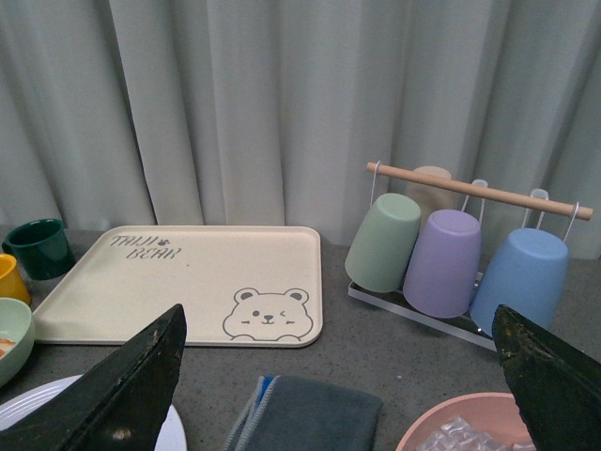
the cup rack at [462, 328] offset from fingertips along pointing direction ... 25.7 cm
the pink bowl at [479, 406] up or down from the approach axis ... Down
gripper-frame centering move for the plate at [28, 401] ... 27.7 cm left and 26.0 cm down
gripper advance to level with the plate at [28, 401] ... 15.5 cm
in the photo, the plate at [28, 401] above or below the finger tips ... Below
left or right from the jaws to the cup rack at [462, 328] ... Right
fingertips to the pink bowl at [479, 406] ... 25.0 cm
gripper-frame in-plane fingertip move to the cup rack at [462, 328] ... 18.8 cm right and 26.1 cm down
